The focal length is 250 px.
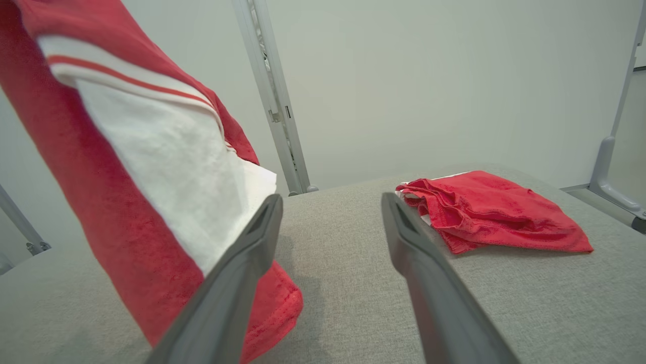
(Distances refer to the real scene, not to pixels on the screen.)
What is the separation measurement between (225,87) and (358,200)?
400 mm

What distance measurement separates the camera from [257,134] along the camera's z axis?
602 mm

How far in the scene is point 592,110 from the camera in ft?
1.865

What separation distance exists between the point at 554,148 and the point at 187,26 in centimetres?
91.5

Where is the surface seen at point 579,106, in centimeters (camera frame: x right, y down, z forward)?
(61.8, -17.8, 56.5)

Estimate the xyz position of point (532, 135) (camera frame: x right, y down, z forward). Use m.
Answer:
(0.518, -0.113, 0.594)

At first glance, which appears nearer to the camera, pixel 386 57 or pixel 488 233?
pixel 488 233

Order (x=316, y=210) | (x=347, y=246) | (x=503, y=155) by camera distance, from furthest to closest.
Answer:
(x=503, y=155) > (x=316, y=210) > (x=347, y=246)

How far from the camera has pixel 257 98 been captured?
0.569 meters

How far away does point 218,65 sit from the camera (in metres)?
0.543

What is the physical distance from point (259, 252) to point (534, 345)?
0.235 metres

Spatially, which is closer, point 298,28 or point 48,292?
point 48,292

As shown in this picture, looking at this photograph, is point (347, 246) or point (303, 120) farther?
point (303, 120)

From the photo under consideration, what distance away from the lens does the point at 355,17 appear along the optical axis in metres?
0.502

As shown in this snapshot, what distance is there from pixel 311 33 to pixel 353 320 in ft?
1.728

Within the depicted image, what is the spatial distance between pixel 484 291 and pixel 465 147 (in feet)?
1.523

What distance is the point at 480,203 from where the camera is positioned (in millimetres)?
276

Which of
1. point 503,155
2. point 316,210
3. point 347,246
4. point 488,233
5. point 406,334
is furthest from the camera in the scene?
point 503,155

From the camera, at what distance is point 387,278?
0.861 feet

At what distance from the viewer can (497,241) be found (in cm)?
25.5

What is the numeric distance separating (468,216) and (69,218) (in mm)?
1121

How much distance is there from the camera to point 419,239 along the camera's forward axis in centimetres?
8.3

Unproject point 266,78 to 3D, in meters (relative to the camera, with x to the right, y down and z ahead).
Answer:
(-0.124, -0.229, 0.552)
